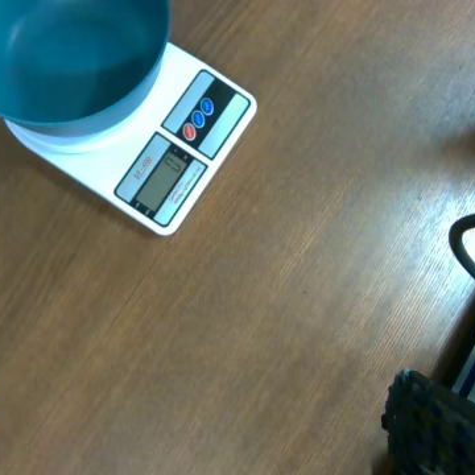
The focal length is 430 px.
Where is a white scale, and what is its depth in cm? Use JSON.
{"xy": [147, 162], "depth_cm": 37.6}
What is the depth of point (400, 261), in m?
0.38
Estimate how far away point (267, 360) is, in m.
0.37
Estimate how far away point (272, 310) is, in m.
0.37
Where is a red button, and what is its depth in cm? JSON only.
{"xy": [190, 132], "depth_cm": 38.2}
